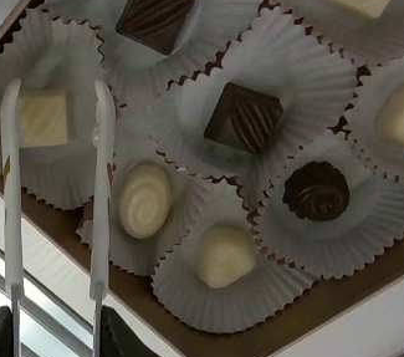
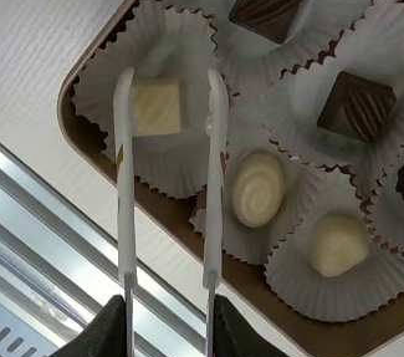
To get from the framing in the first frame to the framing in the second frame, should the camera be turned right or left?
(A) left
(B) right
(A) left
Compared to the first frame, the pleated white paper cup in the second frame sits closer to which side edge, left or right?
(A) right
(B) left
(A) right
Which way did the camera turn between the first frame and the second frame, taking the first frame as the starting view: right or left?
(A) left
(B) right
(A) left
